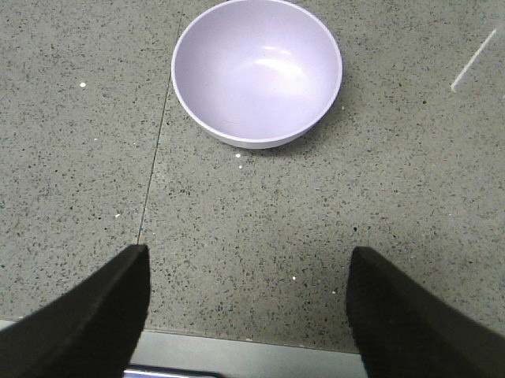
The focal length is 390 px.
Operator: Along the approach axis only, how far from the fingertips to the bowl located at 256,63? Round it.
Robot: Approximately 27 cm.
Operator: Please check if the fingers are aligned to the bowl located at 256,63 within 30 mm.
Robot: No.
